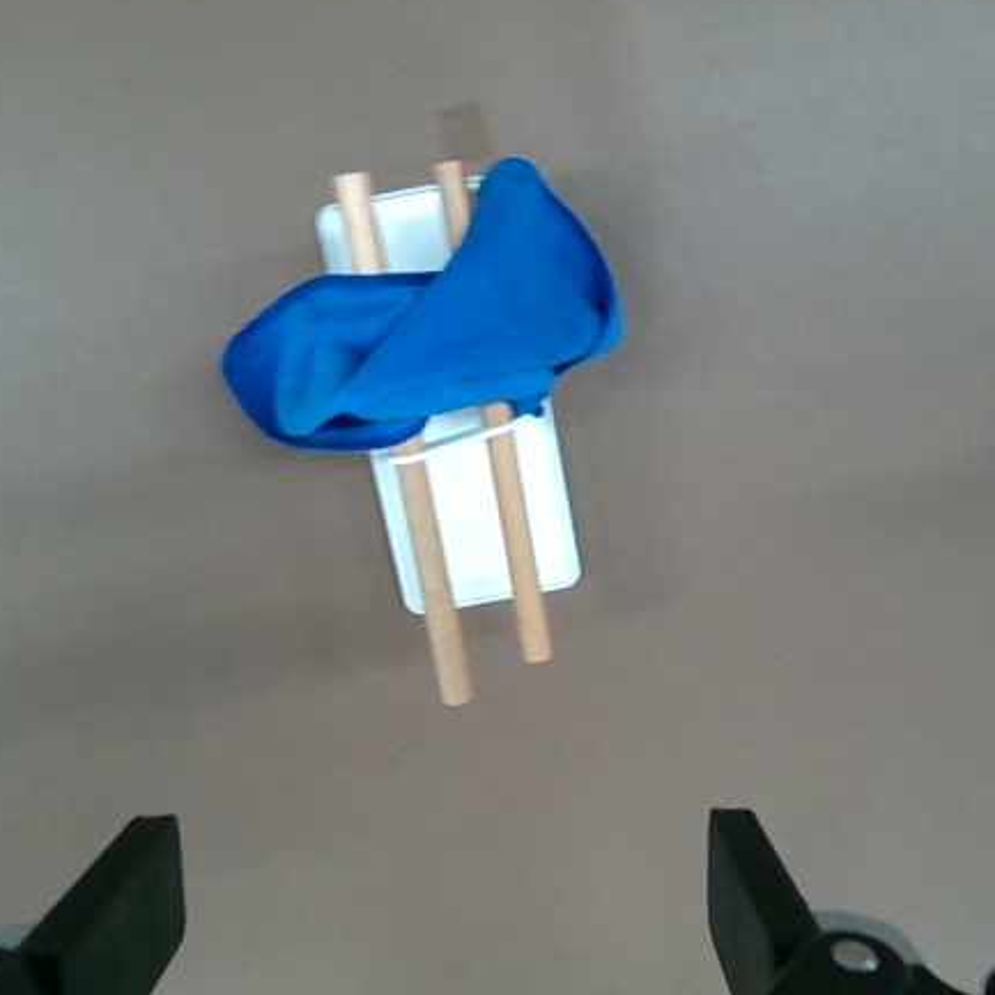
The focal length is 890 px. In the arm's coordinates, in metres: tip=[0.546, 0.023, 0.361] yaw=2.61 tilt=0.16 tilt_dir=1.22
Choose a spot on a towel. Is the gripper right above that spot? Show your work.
Towel: pixel (348, 366)
Where the gripper would land: (469, 456)
Error right in the picture ≈ -0.044 m
Error up in the picture ≈ 0.066 m
Picture right, in the arm's axes = (cos(yaw), sin(yaw)) = (cos(2.61), sin(2.61)) = (-0.862, 0.507)
Picture up, in the arm's axes = (-sin(yaw), cos(yaw)) = (-0.507, -0.862)
Move = error right × picture right + error up × picture up = -0.044 × (-0.862, 0.507) + 0.066 × (-0.507, -0.862) = (0.004, -0.079) m
New position = tip + move = (0.546, 0.023) + (0.004, -0.079) = (0.550, -0.056) m
Distance to move = √(0.004² + (-0.079)²) = 0.079 m
Lined up (within 0.02 m)? 0.079 ≥ 0.02, so no
